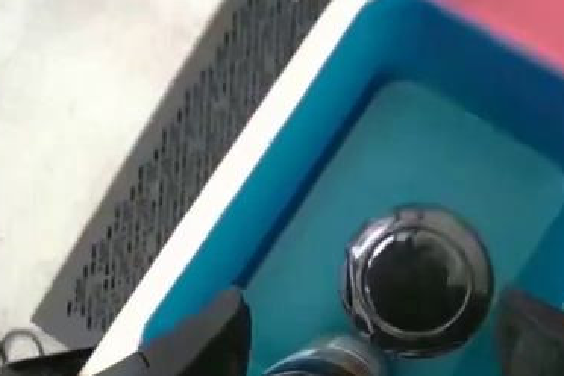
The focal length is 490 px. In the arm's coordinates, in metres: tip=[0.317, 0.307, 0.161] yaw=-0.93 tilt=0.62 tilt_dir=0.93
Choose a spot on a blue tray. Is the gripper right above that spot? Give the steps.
Blue tray: pixel (501, 162)
Going straight down, the gripper lands at: (383, 321)
Error right in the picture ≈ 0.052 m
Error up in the picture ≈ 0.083 m
Picture right, in the arm's axes = (cos(yaw), sin(yaw)) = (cos(-0.93), sin(-0.93)) = (0.598, -0.802)
Picture up, in the arm's axes = (-sin(yaw), cos(yaw)) = (0.802, 0.598)
Move = error right · picture right + error up · picture up = 0.052 · (0.598, -0.802) + 0.083 · (0.802, 0.598) = (0.098, 0.008) m
New position = tip + move = (0.317, 0.307) + (0.098, 0.008) = (0.415, 0.315) m
Length of the move = √(0.098² + 0.008²) = 0.098 m
Lined up (within 0.02 m)? 0.098 ≥ 0.02, so no
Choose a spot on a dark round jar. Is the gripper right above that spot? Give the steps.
Dark round jar: pixel (416, 279)
Going straight down, the gripper lands at: (383, 321)
Error right in the picture ≈ 0.010 m
Error up in the picture ≈ 0.011 m
Picture right, in the arm's axes = (cos(yaw), sin(yaw)) = (cos(-0.93), sin(-0.93)) = (0.598, -0.802)
Picture up, in the arm's axes = (-sin(yaw), cos(yaw)) = (0.802, 0.598)
Move = error right · picture right + error up · picture up = 0.010 · (0.598, -0.802) + 0.011 · (0.802, 0.598) = (0.015, -0.001) m
New position = tip + move = (0.317, 0.307) + (0.015, -0.001) = (0.332, 0.306) m
Length of the move = √(0.015² + (-0.001)²) = 0.015 m
Lined up (within 0.02 m)? 0.015 < 0.02, so yes
